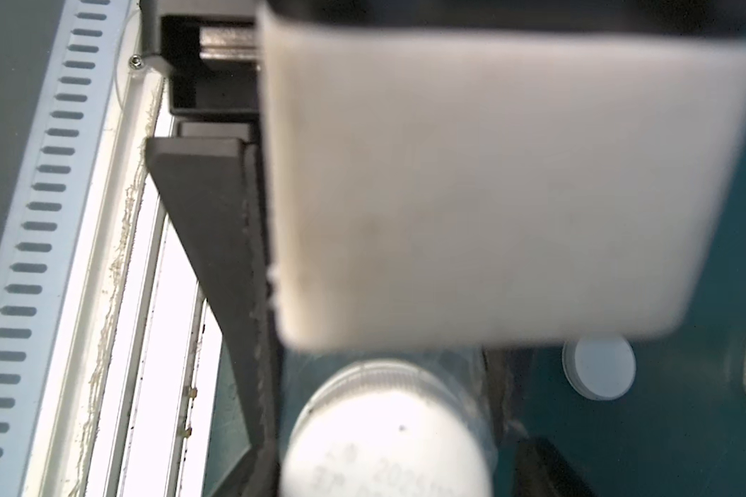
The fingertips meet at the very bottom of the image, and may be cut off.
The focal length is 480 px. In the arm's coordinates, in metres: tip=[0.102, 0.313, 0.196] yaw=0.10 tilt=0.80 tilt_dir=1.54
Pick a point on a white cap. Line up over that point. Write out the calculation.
White cap: pixel (386, 471)
Going straight down, the gripper lands at: (392, 474)
Gap right in the image ≈ -0.004 m
Gap up in the image ≈ 0.002 m
Image right, in the arm's axes = (cos(yaw), sin(yaw)) = (cos(0.10), sin(0.10)) = (0.995, 0.100)
Image up, in the arm's axes = (-sin(yaw), cos(yaw)) = (-0.100, 0.995)
Move = gap right · image right + gap up · image up = -0.004 · (0.995, 0.100) + 0.002 · (-0.100, 0.995) = (-0.004, 0.002) m
Target = tip + move = (0.102, 0.313) + (-0.004, 0.002) = (0.098, 0.315) m
Length of the move = √((-0.004)² + 0.002²) = 0.004 m
Lined up to begin with (within 0.02 m)? 0.004 < 0.02, so yes
